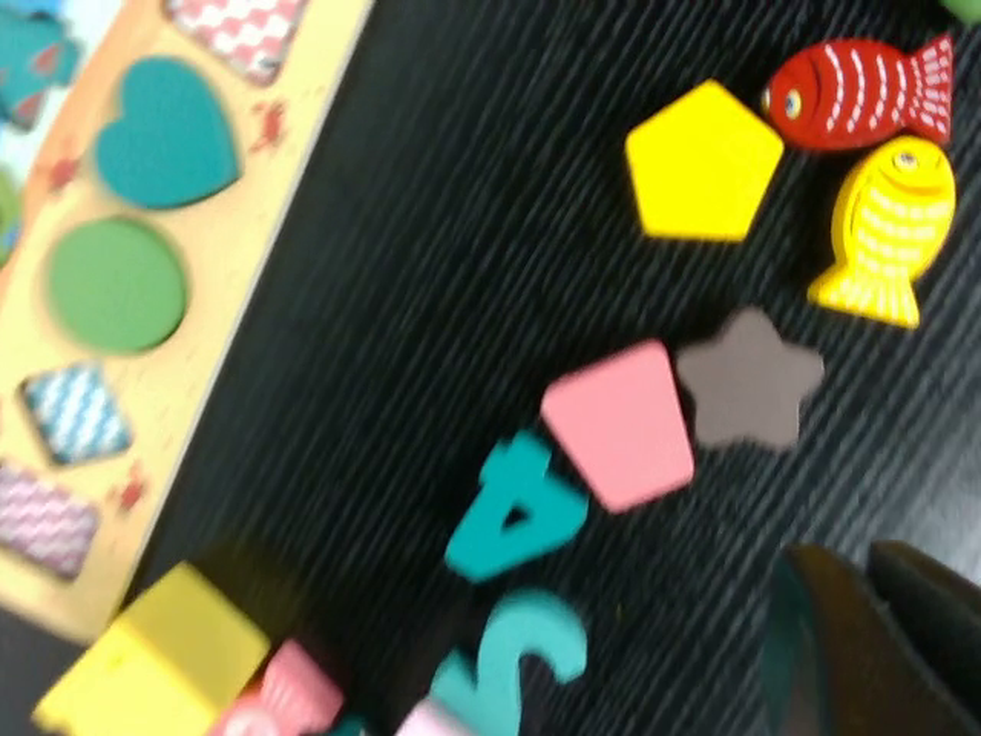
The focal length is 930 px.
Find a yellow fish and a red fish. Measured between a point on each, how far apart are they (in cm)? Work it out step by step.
Yellow fish: at (880, 229), depth: about 20.7 cm
Red fish: at (856, 94), depth: about 20.6 cm
Difference in the image plane: about 3.0 cm
Depth difference = 20.7 - 20.6 = 0.1 cm
Straight-line distance = sqrt(difference in the image plane^2 + depth difference^2) = sqrt(3.0^2 + 0.1^2) = 3.0 cm
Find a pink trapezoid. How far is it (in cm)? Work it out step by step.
Location: (620, 423)
Edge pixels: (595, 364), (655, 498)
Size in pixels = sqrt((655 - 595)^2 + (498 - 364)^2) = 147 px
Real size: about 3.6 cm
Depth = focal length * real size / size in pixels = 930 * 3.6 / 147 = 22.8 cm
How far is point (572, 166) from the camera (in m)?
0.228
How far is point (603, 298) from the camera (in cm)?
23.1
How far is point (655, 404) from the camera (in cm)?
22.3
